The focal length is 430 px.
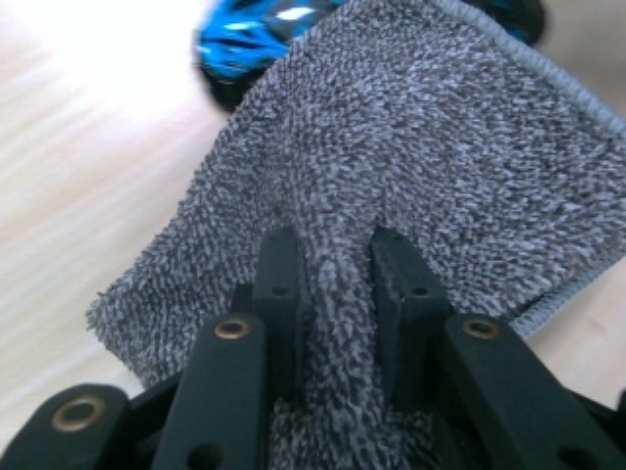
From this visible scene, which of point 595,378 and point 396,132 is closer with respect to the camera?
point 396,132

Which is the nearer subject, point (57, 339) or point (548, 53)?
point (57, 339)

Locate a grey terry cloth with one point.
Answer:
(464, 147)

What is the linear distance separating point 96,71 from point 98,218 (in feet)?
0.269

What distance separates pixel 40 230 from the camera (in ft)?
0.525

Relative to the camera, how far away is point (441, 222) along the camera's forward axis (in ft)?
0.338

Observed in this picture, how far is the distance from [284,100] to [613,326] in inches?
5.59

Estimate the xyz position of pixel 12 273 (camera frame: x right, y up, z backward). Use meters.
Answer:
(-0.112, -0.014, -0.152)

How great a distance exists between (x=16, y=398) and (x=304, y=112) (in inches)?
5.11

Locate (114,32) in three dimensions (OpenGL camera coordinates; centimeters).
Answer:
(-10.1, 10.3, -21.1)

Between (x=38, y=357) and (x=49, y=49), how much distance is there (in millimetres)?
152

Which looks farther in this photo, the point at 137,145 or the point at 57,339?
the point at 137,145

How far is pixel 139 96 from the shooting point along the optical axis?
19.3cm

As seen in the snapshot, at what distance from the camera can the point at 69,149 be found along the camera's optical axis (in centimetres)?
17.7

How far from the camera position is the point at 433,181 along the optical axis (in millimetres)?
109

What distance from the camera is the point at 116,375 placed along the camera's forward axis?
0.139m

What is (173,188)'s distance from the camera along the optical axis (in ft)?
0.565

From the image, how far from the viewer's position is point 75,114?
0.610ft
